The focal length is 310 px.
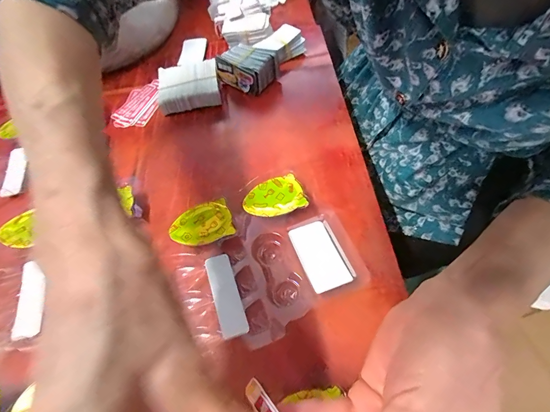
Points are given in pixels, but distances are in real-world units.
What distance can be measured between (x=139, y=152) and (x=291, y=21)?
29.0cm

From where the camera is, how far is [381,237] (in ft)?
0.837

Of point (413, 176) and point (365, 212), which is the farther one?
point (413, 176)

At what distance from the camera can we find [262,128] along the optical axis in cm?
33.5

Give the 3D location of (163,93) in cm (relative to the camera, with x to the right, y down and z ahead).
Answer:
(-12.6, -12.7, 35.1)

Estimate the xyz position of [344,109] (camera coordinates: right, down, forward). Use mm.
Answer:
(75, -104, 336)

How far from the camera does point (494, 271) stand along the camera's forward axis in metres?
0.164

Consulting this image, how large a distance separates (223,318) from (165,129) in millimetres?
231

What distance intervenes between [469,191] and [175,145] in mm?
321

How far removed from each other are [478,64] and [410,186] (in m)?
0.154

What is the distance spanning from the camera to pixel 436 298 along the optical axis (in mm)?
155

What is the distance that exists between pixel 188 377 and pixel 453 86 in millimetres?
249

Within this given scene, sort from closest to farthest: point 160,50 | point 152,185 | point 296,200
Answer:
point 296,200 < point 152,185 < point 160,50

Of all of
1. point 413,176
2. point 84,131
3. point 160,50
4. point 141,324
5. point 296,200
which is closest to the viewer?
point 141,324

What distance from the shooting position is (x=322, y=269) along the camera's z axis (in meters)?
0.231

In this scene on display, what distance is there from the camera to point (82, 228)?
0.373 ft

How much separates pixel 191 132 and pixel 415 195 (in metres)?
0.265

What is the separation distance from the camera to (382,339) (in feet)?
0.533

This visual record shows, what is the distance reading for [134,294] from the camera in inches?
4.22

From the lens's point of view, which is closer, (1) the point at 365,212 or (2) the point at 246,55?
(1) the point at 365,212

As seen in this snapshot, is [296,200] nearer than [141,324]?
No

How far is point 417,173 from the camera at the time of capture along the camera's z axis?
0.344 meters

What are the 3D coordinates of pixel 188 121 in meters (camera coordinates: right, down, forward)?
(-0.100, -0.098, 0.359)
